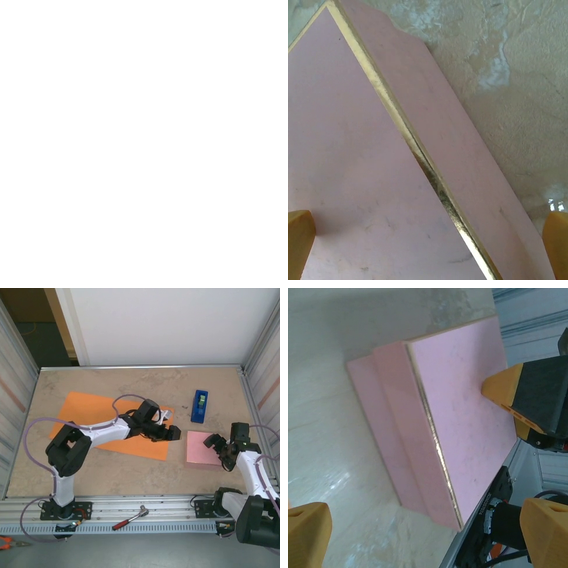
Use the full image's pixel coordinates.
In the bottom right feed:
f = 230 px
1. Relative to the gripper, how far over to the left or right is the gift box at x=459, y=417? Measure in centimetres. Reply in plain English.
The TCP must translate sideways to align with the gift box at x=459, y=417, by 2.7 centimetres right.
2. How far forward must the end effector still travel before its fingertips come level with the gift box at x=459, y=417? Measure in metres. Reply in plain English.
Projected onto the approach axis, the distance from the fingertips to the gift box at x=459, y=417 comes to 0.090 metres.
